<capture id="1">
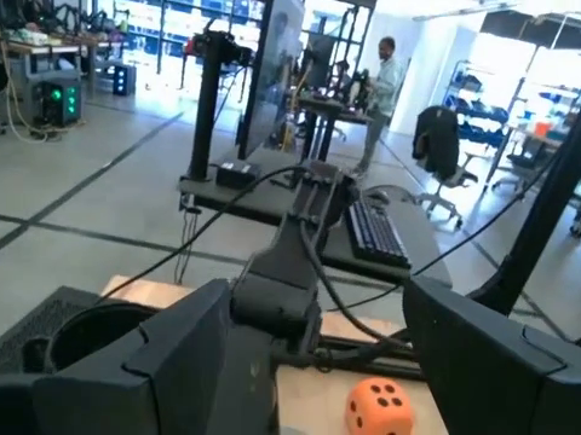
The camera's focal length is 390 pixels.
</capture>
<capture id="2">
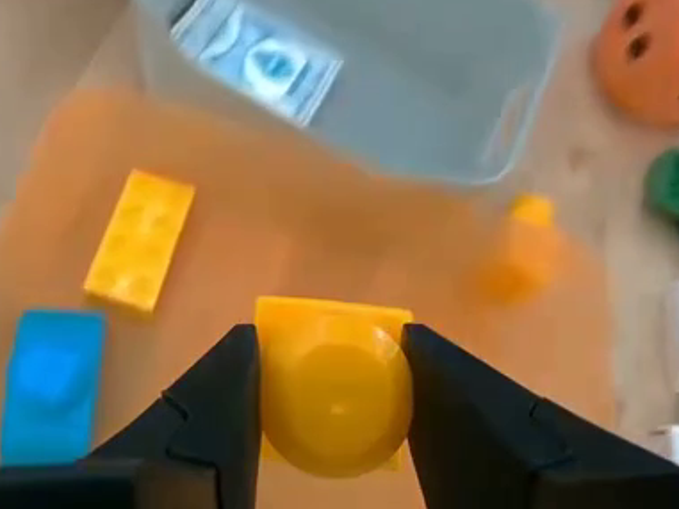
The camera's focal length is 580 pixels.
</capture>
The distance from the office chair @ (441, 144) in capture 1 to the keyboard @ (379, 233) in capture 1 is 2.85 metres.
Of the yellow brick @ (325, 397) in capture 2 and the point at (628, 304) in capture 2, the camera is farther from the point at (628, 304) in capture 2.
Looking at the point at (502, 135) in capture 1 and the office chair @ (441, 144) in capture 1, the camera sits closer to the office chair @ (441, 144) in capture 1.
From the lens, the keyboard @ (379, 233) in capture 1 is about 1.14 metres away.
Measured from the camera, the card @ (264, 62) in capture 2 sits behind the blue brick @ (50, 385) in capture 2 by 0.12 metres.
